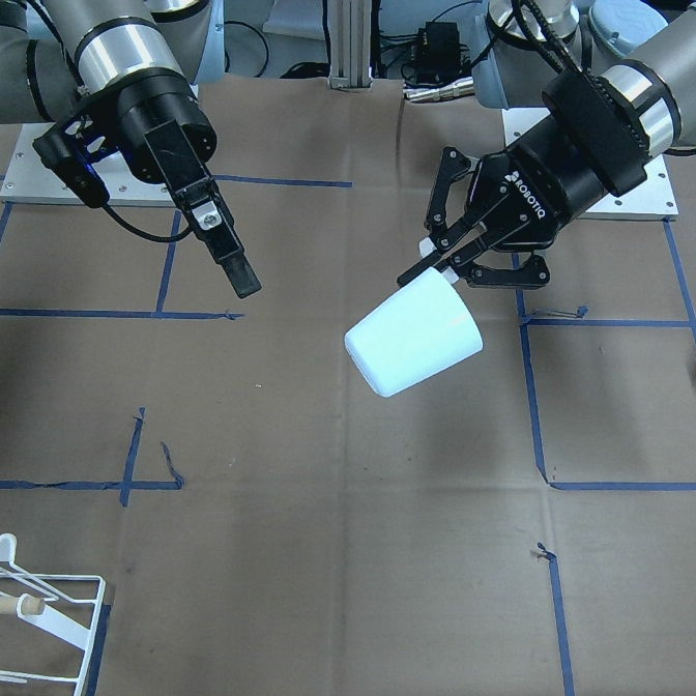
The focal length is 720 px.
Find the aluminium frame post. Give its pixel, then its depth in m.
(350, 22), 1.092 m
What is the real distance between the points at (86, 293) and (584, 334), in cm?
67.6
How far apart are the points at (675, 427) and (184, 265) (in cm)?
69.1
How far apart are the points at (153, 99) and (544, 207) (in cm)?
31.2
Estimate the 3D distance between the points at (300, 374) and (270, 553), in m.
0.235
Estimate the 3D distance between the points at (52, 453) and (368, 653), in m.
0.441
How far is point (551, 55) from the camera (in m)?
0.912
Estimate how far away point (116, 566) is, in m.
0.796
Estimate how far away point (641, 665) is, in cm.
76.9
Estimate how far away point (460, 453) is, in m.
0.883
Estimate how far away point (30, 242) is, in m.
1.008
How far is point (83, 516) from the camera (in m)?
0.820
